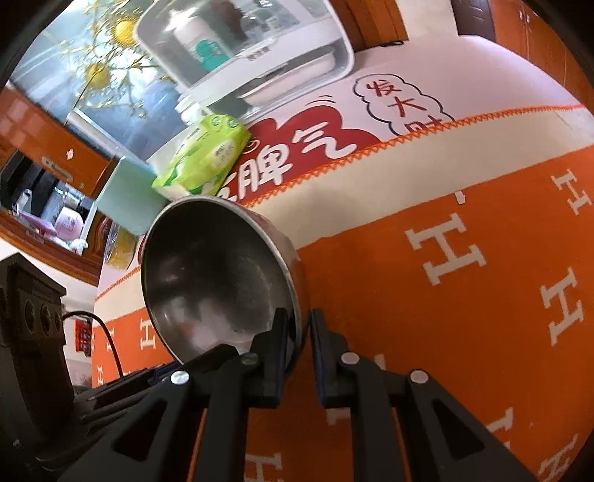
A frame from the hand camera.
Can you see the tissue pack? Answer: yep
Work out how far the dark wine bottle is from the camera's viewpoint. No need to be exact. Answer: I don't see any dark wine bottle in this image.
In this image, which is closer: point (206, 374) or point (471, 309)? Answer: point (206, 374)
